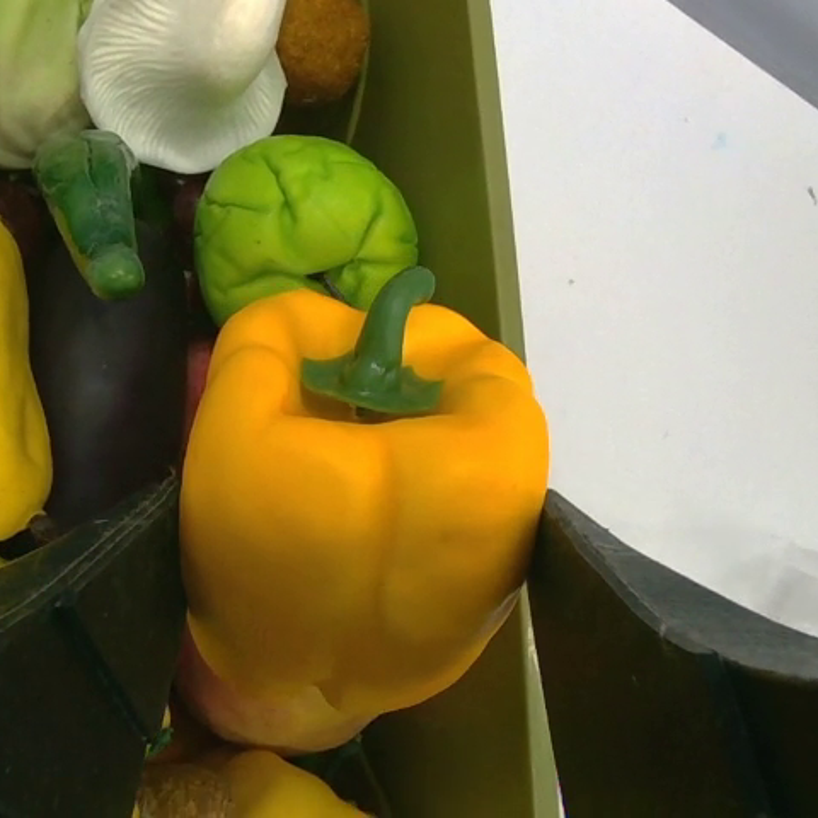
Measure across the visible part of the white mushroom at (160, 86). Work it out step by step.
Actual size ≈ 5.8 cm
Edge pixels: (82, 86), (285, 86)
Size in the image = 285 - 82 = 203 px
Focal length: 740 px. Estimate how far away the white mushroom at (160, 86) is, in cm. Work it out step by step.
Depth = focal length · actual size / size in the image = 740 · 5.8 / 203 = 21.1 cm
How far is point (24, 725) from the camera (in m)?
0.079
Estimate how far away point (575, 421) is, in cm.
40.6
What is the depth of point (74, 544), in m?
0.107
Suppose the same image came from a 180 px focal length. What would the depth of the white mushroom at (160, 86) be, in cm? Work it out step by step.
Depth = focal length · actual size / size in the image = 180 · 5.8 / 203 = 5.1 cm
